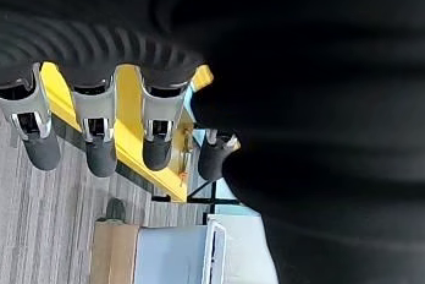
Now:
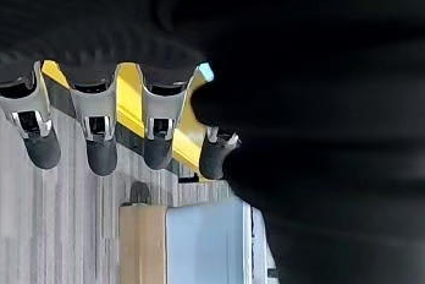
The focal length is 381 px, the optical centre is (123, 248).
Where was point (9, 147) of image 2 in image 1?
[3, 164]
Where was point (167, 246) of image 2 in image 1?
[135, 263]
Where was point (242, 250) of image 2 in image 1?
[202, 272]
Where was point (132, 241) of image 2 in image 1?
[103, 255]
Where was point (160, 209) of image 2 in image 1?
[133, 227]
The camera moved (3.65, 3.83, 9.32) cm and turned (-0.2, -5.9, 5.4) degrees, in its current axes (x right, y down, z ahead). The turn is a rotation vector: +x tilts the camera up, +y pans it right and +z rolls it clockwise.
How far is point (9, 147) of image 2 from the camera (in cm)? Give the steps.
Same point in image 1: (3, 164)
Lens distortion: small
Without the rotation = (3, 164) rotated by (0.2, 5.9, -5.4) degrees = (38, 174)
Shift in x = 38 − 9 = 29 px
Pixels from centre = 38 − 123 = -85 px
Depth = (focal length × move right − pixels from centre × move ahead) ÷ shift = (381 × 3.65 − (-85) × 9.32) ÷ 29 = (1390.65 − (-792.2)) ÷ 29 = 2182.85 ÷ 29 = 75.3 cm
